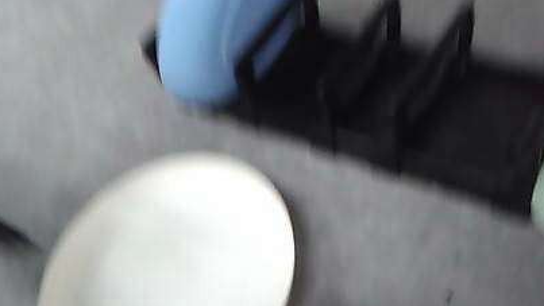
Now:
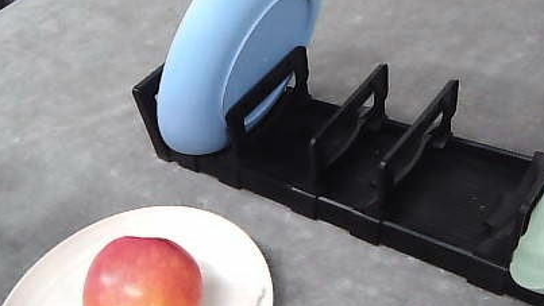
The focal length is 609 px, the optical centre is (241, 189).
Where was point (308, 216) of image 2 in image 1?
[328, 150]
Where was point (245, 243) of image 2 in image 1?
[266, 195]
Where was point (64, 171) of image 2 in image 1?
[91, 128]
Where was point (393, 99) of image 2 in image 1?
[412, 14]
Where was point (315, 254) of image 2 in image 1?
[337, 192]
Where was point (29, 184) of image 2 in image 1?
[60, 144]
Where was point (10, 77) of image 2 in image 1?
[29, 33]
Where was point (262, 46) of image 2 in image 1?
out of view
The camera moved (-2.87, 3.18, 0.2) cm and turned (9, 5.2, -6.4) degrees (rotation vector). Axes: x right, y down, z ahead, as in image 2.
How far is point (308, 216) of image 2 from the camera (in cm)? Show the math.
Same point in image 1: (328, 150)
Lens distortion: small
Without the rotation = (328, 150) rotated by (-9, -5.2, 6.4) degrees = (271, 252)
Shift in x = 271 - 308 = -37 px
Pixels from centre = 271 - 241 = 30 px
Depth = (focal length * move right - pixels from centre * move ahead) / shift = (609 * (-2.87) - 30 * 0.2) / (-37) = (-1747.83 - 6) / (-37) = -1753.83 / (-37) = 47.4 cm
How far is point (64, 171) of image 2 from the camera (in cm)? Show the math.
Same point in image 1: (91, 128)
Lens distortion: small
Without the rotation = (91, 128) rotated by (-9, -5.2, 6.4) degrees = (35, 204)
Shift in y = 204 - 171 = 33 px
Pixels from centre = 204 - 189 = 15 px
Depth = (focal length * move down - pixels from centre * move ahead) / shift = (609 * 3.18 - 15 * 0.2) / 33 = (1936.62 - 3) / 33 = 1933.62 / 33 = 58.6 cm
